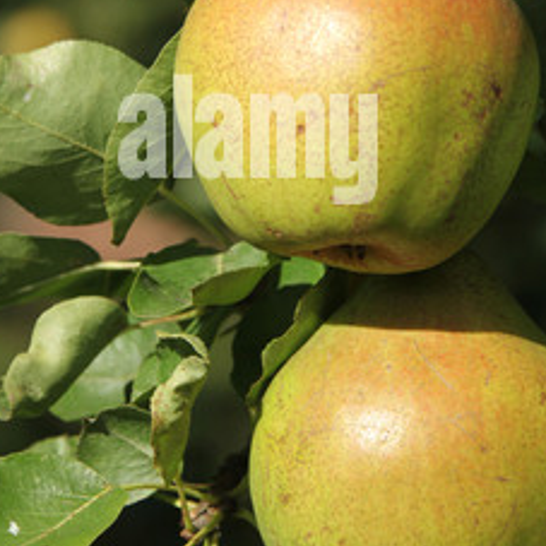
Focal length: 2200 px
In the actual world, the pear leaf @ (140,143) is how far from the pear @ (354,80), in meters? Approx. 0.091 meters.
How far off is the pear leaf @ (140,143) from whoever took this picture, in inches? Approx. 20.8 inches.
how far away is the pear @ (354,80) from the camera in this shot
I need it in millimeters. Approx. 452 millimeters.
